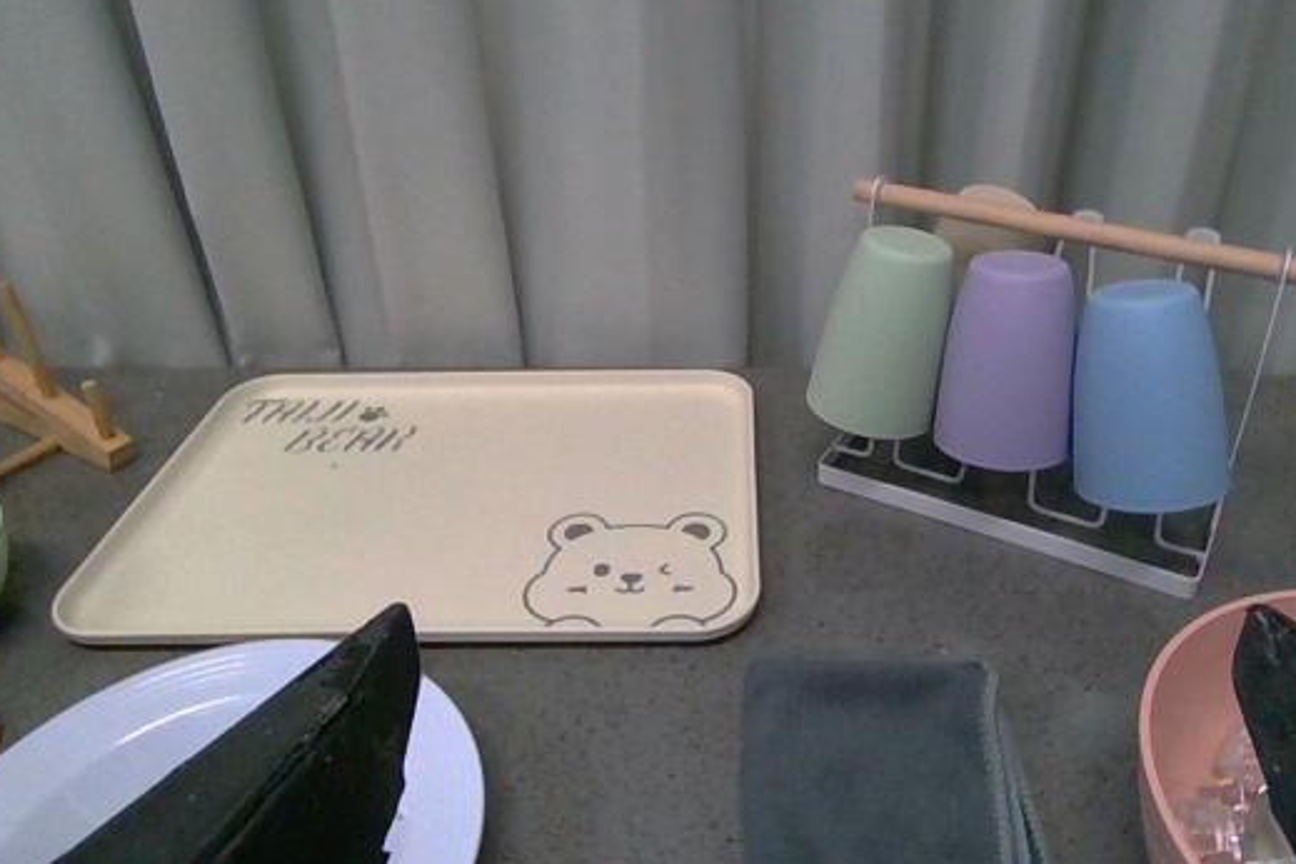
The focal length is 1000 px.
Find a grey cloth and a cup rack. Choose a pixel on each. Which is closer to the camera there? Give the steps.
Grey cloth: at (887, 807), depth ≈ 42.1 cm
Cup rack: at (1037, 513), depth ≈ 59.8 cm
Depths: 42.1 < 59.8
Answer: grey cloth
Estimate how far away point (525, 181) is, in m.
0.71
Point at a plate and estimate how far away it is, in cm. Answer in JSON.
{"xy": [93, 757], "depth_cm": 42.0}
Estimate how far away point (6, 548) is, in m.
0.53
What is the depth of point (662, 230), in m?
0.72
